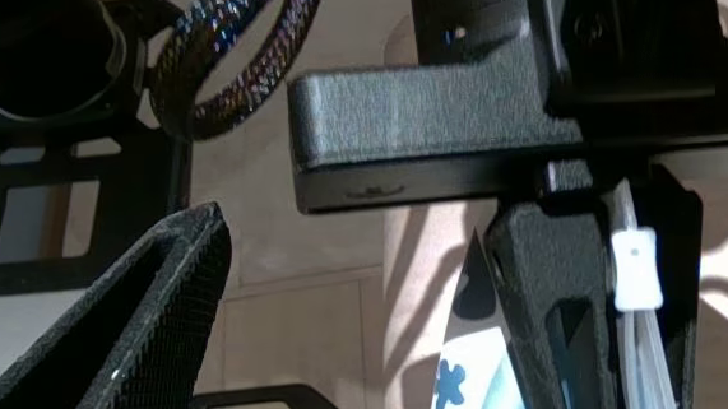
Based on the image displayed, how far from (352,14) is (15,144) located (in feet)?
3.665

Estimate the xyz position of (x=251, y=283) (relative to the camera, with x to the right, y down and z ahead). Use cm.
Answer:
(-17.0, 12.5, 131.5)

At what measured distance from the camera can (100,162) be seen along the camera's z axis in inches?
20.81

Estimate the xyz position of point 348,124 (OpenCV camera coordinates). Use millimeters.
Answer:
(-2, -12, 128)

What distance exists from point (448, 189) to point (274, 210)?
1.241m

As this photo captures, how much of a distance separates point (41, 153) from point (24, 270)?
92 millimetres

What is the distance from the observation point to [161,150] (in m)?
0.525

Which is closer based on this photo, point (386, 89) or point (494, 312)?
point (386, 89)

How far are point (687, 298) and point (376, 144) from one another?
6.2 centimetres

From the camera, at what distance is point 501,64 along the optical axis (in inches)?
5.11

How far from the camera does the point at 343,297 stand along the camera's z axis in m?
1.253

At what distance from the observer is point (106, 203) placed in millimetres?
509

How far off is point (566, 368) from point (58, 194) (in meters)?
0.451

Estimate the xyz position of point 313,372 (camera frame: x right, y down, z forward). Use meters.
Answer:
(-0.070, 0.244, 1.194)

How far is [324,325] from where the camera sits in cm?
123.4

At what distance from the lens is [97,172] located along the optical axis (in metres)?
0.525

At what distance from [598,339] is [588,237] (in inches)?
0.69

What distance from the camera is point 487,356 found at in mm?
165

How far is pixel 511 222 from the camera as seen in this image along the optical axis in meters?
0.139
